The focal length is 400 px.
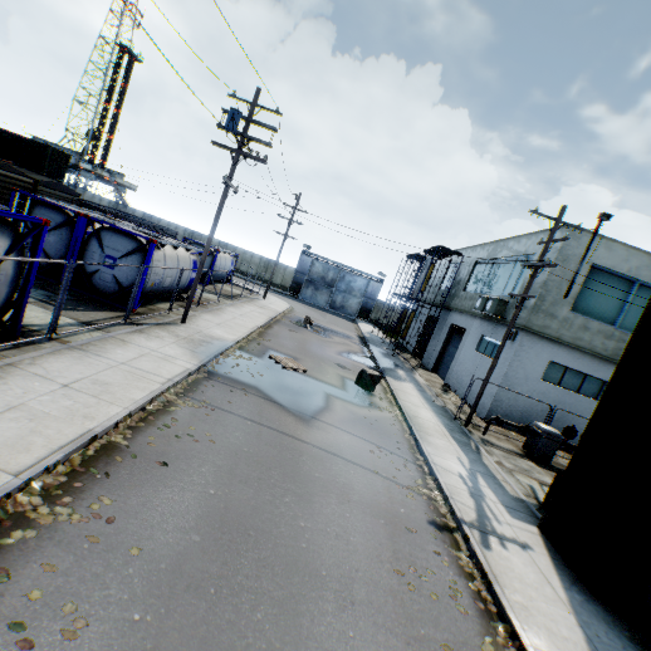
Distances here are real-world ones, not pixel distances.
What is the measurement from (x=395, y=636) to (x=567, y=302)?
58.6 feet

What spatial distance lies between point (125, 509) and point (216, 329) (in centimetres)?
1274

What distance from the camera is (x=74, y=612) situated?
13.6 feet

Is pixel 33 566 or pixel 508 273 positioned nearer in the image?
pixel 33 566

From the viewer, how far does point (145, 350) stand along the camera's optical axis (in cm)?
1211

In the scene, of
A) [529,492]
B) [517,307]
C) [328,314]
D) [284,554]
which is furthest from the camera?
[328,314]

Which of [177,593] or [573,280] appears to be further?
[573,280]

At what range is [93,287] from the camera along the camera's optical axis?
51.9 feet

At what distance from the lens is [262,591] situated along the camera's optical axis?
5391 mm

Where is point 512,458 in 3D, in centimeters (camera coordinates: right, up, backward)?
(713, -510, -1578)

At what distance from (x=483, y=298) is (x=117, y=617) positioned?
2277cm

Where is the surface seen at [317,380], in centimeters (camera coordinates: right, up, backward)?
(-37, -233, -1699)

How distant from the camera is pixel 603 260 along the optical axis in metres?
18.9

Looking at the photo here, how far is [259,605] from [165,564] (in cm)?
134

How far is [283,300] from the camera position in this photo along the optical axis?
136 feet

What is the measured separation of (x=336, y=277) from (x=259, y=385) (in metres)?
41.5

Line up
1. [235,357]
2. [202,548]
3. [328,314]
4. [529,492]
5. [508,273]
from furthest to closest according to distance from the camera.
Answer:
[328,314], [508,273], [235,357], [529,492], [202,548]

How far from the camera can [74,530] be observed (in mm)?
5131

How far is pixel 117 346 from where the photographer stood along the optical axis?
11.5m

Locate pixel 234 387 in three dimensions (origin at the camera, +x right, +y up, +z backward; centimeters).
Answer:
(-287, -196, -1245)

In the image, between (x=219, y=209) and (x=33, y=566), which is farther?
(x=219, y=209)

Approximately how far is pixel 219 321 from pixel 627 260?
19.3 meters

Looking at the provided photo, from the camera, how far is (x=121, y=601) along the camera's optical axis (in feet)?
14.7
